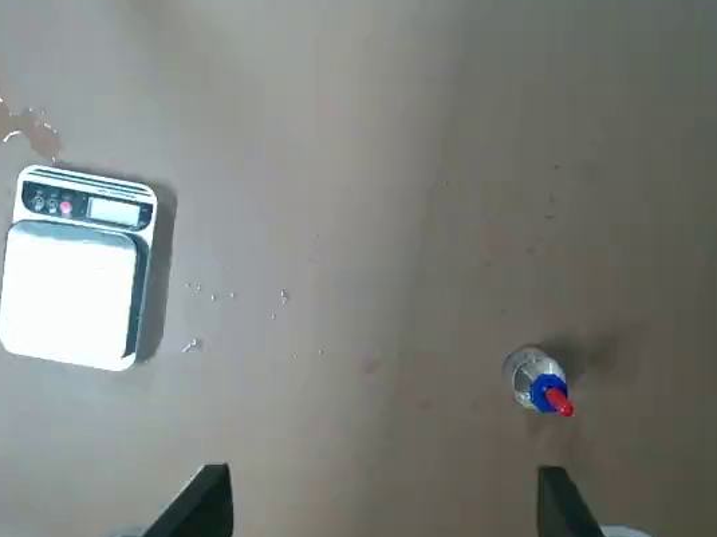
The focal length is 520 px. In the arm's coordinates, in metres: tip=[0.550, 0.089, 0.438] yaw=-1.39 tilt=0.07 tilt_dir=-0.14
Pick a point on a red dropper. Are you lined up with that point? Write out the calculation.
Red dropper: pixel (556, 398)
Spot straight below the gripper: (403, 318)
Gap right in the picture ≈ 0.143 m
Gap up in the picture ≈ -0.064 m
Picture right, in the arm's axes = (cos(yaw), sin(yaw)) = (cos(-1.39), sin(-1.39)) = (0.180, -0.984)
Picture up, in the arm's axes = (-sin(yaw), cos(yaw)) = (0.984, 0.180)
Move = gap right × picture right + gap up × picture up = 0.143 × (0.180, -0.984) + (-0.064) × (0.984, 0.180) = (-0.037, -0.152) m
Goal = tip + move = (0.550, 0.089) + (-0.037, -0.152) = (0.513, -0.063) m
Length of the move = √((-0.037)² + (-0.152)²) = 0.156 m
Lined up (within 0.02 m)? 0.156 ≥ 0.02, so no
